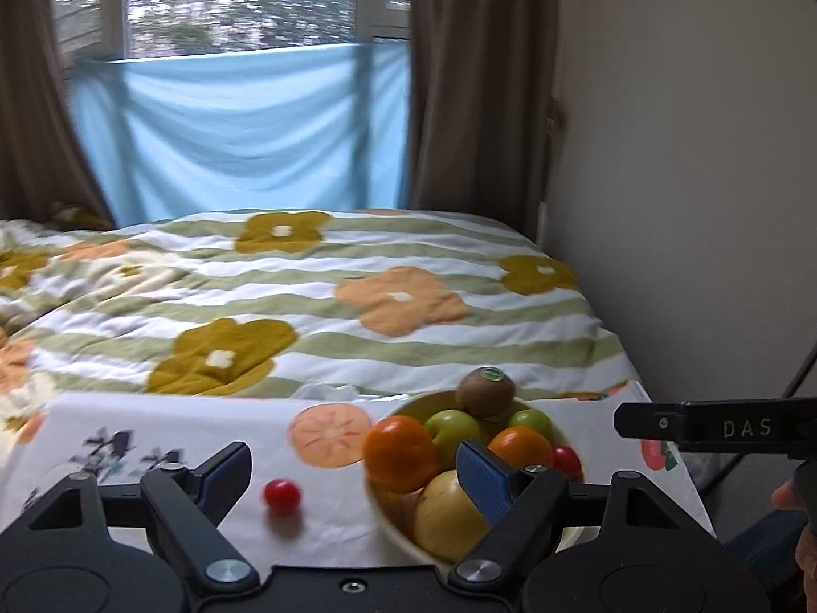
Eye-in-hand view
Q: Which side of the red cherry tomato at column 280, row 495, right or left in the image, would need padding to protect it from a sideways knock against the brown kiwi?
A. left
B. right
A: B
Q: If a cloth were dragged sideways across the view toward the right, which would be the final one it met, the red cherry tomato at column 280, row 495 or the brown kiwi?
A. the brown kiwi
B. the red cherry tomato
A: A
